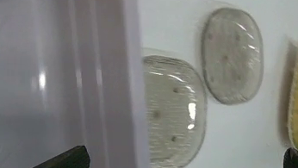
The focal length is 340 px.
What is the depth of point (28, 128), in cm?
31.7
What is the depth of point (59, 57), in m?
0.324
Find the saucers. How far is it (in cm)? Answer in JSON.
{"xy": [233, 54], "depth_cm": 53.6}
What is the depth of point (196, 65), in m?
0.479
